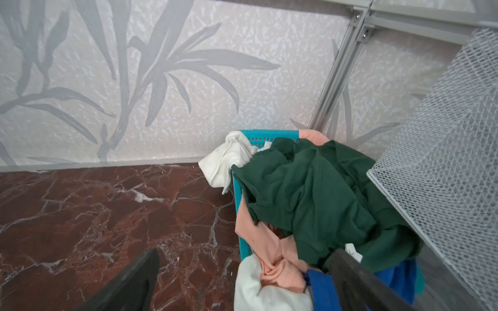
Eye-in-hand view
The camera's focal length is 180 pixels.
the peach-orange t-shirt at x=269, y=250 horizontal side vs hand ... right
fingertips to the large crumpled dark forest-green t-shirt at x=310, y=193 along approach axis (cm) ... 17.4
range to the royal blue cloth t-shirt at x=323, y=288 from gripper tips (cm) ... 17.8
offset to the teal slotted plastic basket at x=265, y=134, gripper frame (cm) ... right by 6.4, then down by 7.3, then forward by 37.4
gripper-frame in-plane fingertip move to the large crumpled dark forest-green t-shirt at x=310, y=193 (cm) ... right by 11.6, then down by 9.8
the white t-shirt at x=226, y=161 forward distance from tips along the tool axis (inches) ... 10.4
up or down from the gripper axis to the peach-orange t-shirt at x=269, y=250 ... down
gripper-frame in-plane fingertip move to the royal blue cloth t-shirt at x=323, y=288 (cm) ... right by 9.7, then down by 13.7
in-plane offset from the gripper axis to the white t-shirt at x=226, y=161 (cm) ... left by 3.1, then down by 8.9
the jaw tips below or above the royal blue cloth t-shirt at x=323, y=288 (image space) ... above
